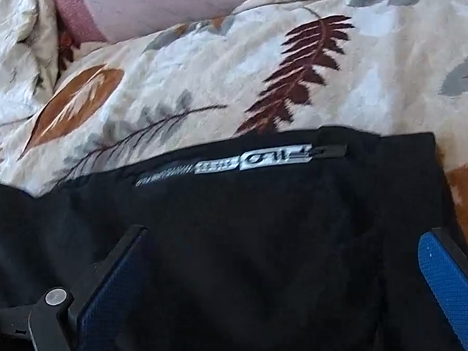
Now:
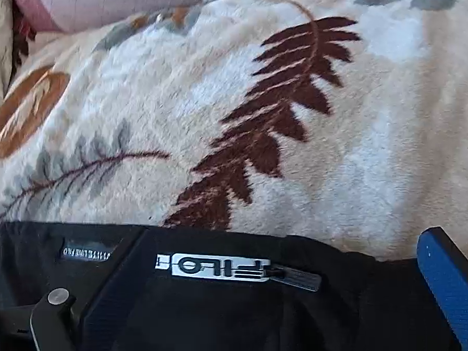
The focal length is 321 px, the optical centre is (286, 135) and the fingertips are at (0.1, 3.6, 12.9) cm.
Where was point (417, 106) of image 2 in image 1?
[395, 59]
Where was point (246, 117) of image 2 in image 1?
[282, 76]
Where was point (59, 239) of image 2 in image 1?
[132, 176]
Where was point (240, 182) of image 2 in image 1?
[283, 112]
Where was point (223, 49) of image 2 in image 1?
[258, 40]
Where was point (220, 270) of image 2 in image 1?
[277, 157]
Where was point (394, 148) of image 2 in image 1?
[383, 82]
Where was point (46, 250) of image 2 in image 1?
[119, 185]
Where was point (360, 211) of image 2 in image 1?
[366, 117]
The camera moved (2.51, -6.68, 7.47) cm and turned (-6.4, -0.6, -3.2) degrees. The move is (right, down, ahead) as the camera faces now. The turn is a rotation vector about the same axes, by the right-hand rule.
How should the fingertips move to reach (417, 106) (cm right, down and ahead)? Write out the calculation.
Same point in image 1: (395, 59)
Lens distortion: small
With the camera's turn undone = (395, 59) rotated by (6.4, 0.6, 3.2) degrees = (408, 26)
Shift in y = 26 - 106 = -80 px
Pixels from centre = 26 - 135 = -109 px
Depth = (focal length × move down - pixels from centre × move ahead) / shift = (321 × (-6.68) - (-109) × 7.47) / (-80) = (-2144.28 - (-814.23)) / (-80) = -1330.05 / (-80) = 16.6 cm
Right of the camera ≈ 7.2 cm
Down from the camera ≈ -1.6 cm
From the fingertips = (right, down, depth) - fingertips = (7.2, -1.6, 16.6) - (0.1, 3.6, 12.9) = (7.1, -5.2, 3.7) cm
Between the fingers? no
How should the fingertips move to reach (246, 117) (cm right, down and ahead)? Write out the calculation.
Same point in image 1: (282, 76)
Lens distortion: small
With the camera's turn undone = (282, 76) rotated by (6.4, 0.6, 3.2) degrees = (290, 38)
Shift in y = 38 - 117 = -79 px
Pixels from centre = 38 - 135 = -97 px
Depth = (focal length × move down - pixels from centre × move ahead) / shift = (321 × (-6.68) - (-97) × 7.47) / (-79) = (-2144.28 - (-724.59)) / (-79) = -1419.69 / (-79) = 18.0 cm
Right of the camera = (x - centre x) × depth / focal length = (246 - 286) × 18.0 / 321 = -2.2 cm
Down from the camera = (y - centre y) × depth / focal length = (117 - 135) × 18.0 / 321 = -1.0 cm
From the fingertips = (right, down, depth) - fingertips = (-2.2, -1.0, 18.0) - (0.1, 3.6, 12.9) = (-2.3, -4.6, 5.1) cm
Between the fingers? no
